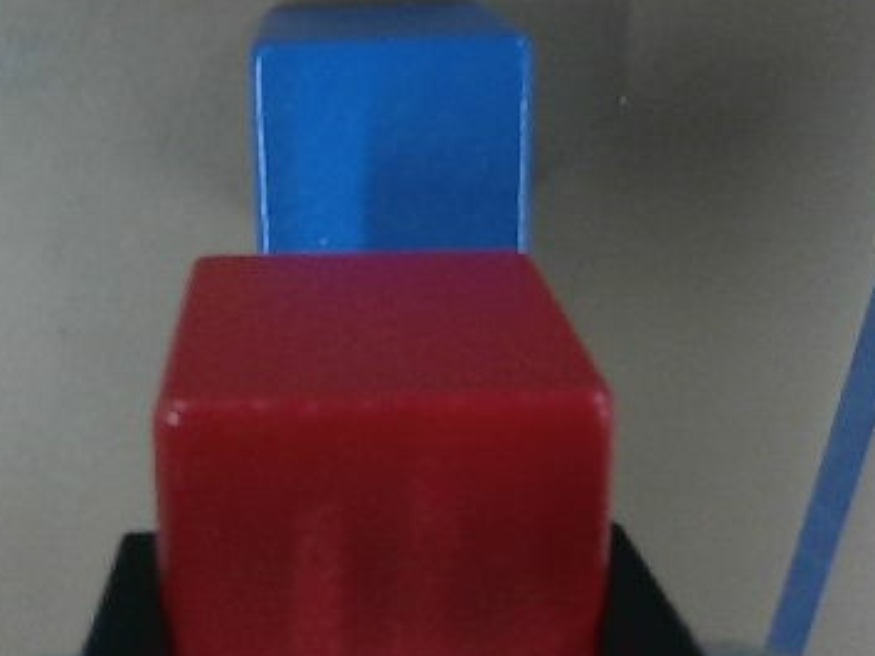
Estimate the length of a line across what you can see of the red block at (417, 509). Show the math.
Physical span ≈ 4.8 cm
Opposite edges: (161, 509), (605, 509)
Span in pixels = 605 - 161 = 444 px
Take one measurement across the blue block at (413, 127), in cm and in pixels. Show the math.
Physical span ≈ 4.8 cm
Opposite edges: (255, 129), (529, 126)
Span in pixels = √((529 - 255)² + (129 - 126)²) = 274 px
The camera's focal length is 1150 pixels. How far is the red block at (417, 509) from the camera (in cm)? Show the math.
Depth = focal length · physical span / span in pixels = 1150 · 4.8 / 444 = 12.4 cm
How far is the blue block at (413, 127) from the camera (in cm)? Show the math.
Depth = focal length · physical span / span in pixels = 1150 · 4.8 / 274 = 20.1 cm
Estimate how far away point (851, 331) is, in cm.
26.5
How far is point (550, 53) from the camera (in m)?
0.249
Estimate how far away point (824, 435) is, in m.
0.272
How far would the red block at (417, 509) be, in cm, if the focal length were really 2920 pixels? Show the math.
Depth = focal length · physical span / span in pixels = 2920 · 4.8 / 444 = 31.6 cm
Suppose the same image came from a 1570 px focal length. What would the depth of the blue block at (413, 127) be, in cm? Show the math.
Depth = focal length · physical span / span in pixels = 1570 · 4.8 / 274 = 27.5 cm
